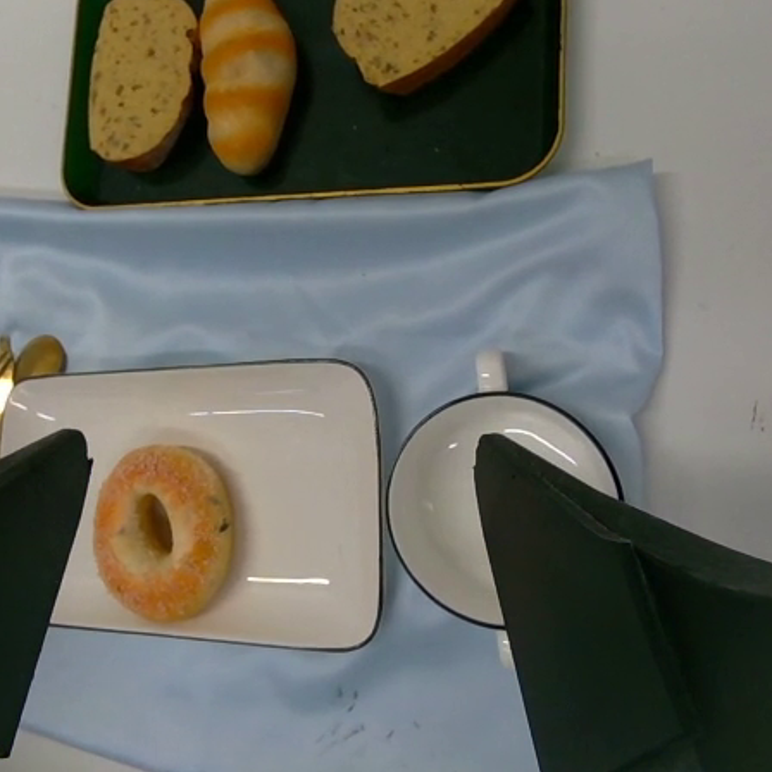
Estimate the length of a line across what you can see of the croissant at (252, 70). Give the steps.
Physical size ≈ 5.8 cm
Endpoints: (200, 70), (295, 70)
Size in pixels = 295 − 200 = 95 px
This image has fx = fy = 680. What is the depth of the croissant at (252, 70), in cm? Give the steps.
Depth = focal length × physical size ÷ size in pixels = 680 × 5.8 ÷ 95 = 41.5 cm
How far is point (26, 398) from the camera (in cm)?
43.4
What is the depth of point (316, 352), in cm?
38.9
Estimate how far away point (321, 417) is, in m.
0.369
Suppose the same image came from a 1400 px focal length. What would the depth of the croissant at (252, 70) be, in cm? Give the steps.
Depth = focal length × physical size ÷ size in pixels = 1400 × 5.8 ÷ 95 = 85.5 cm
